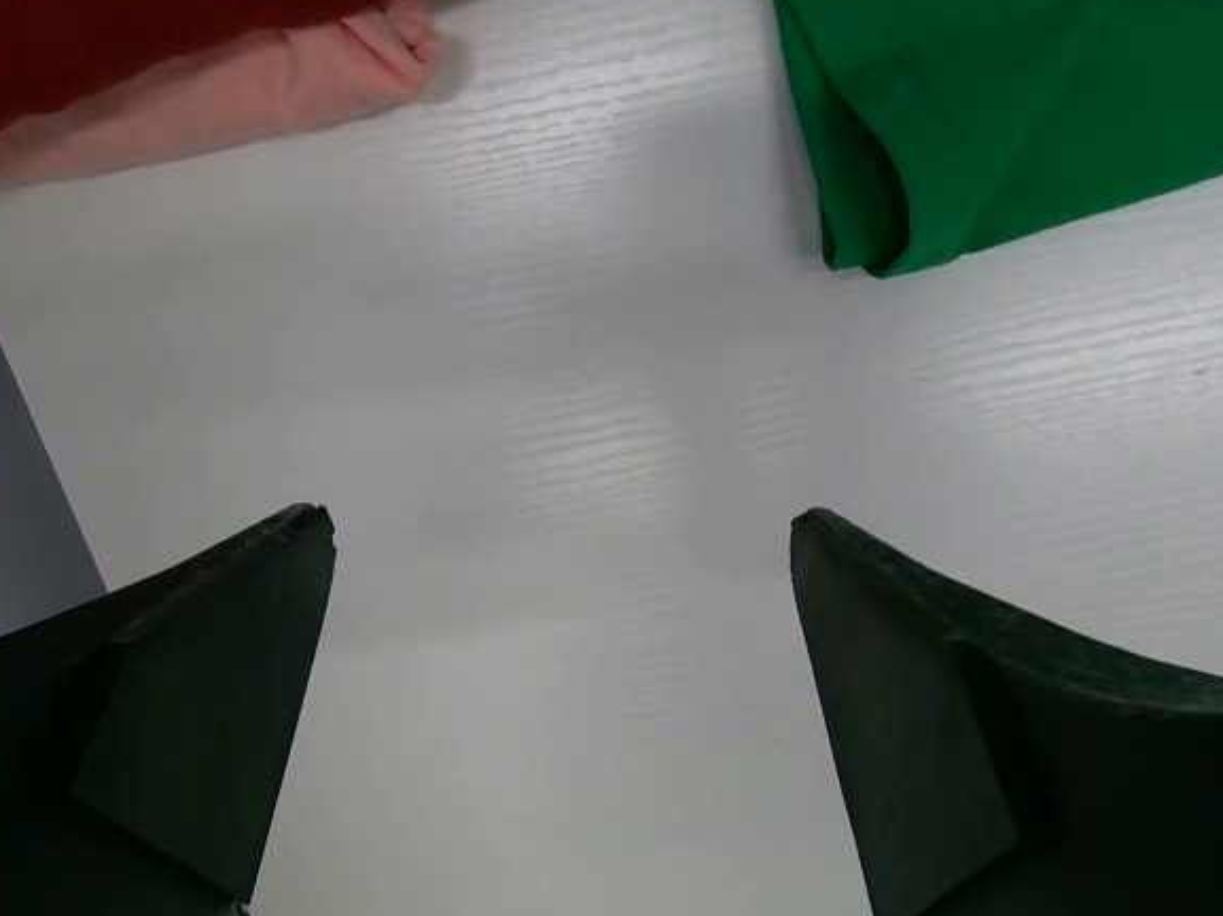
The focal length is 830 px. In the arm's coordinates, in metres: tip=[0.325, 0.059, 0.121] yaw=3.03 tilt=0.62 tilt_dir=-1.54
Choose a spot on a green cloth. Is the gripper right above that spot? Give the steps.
Green cloth: pixel (1007, 75)
Going straight down, the gripper lands at: (610, 383)
Offset right in the picture ≈ 0.097 m
Offset up in the picture ≈ 0.082 m
Picture right, in the arm's axes = (cos(yaw), sin(yaw)) = (cos(3.03), sin(3.03)) = (-0.994, 0.111)
Picture up, in the arm's axes = (-sin(yaw), cos(yaw)) = (-0.111, -0.994)
Move = offset right × picture right + offset up × picture up = 0.097 × (-0.994, 0.111) + 0.082 × (-0.111, -0.994) = (-0.106, -0.071) m
Target = tip + move = (0.325, 0.059) + (-0.106, -0.071) = (0.219, -0.012) m
Distance to move = √((-0.106)² + (-0.071)²) = 0.128 m
Lined up (within 0.02 m)? 0.128 ≥ 0.02, so no
